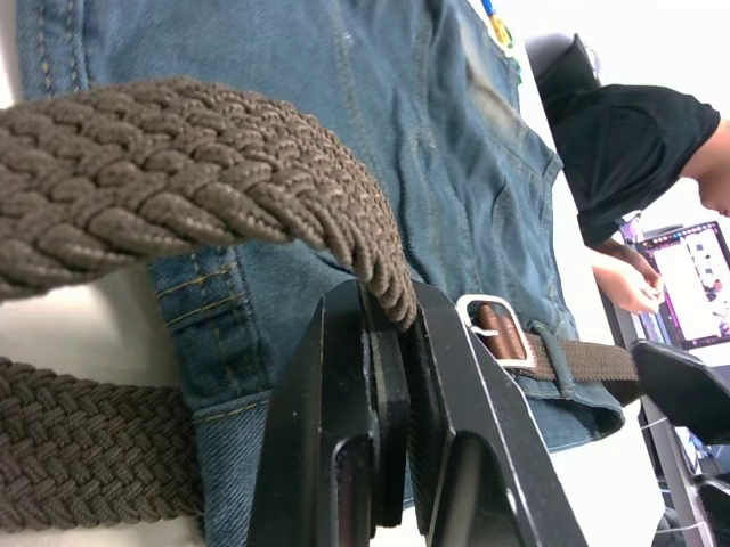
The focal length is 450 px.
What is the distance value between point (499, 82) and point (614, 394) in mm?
286

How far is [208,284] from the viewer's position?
111 mm

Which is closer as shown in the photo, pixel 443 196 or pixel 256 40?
pixel 256 40

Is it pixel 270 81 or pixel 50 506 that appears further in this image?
pixel 270 81

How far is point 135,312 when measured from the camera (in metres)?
0.110

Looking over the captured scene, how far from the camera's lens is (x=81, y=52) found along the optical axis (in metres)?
0.117

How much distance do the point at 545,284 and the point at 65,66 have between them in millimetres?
314

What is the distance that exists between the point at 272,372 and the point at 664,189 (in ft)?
3.427

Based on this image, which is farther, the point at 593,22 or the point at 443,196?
the point at 593,22

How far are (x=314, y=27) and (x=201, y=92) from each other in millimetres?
161

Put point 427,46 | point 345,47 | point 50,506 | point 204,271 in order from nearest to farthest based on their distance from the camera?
point 50,506, point 204,271, point 345,47, point 427,46

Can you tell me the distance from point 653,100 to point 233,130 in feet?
3.439

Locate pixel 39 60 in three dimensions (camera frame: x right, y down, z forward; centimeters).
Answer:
(-8.1, -5.3, 11.0)

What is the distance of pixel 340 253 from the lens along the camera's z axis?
0.061m

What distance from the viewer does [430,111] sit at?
0.258 meters

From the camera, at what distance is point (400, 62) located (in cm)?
25.1

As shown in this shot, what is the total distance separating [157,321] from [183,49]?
8.9 cm

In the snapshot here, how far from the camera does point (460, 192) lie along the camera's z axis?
0.861 feet

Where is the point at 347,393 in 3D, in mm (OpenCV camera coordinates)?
(-2, 16, 60)

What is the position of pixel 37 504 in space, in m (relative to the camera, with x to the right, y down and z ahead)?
(-0.062, 0.044, 0.084)

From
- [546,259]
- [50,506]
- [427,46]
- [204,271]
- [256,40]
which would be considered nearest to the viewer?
[50,506]

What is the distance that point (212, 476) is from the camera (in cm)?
9.7

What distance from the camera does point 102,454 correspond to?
92 millimetres
